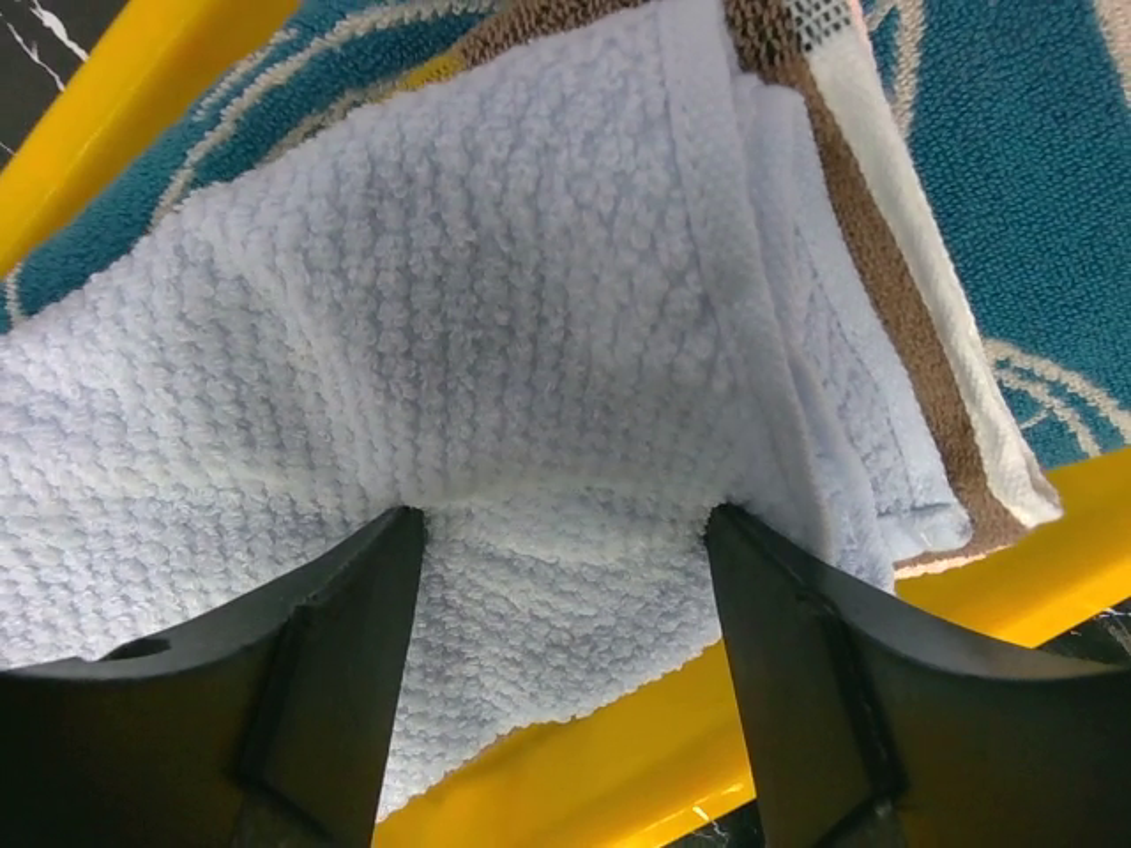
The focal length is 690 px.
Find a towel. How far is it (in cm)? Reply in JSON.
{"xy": [548, 304], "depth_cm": 12.0}
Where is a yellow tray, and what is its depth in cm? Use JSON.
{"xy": [638, 772], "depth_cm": 22.8}
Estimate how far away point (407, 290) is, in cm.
12.0
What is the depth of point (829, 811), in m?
0.083
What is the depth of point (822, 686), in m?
0.085
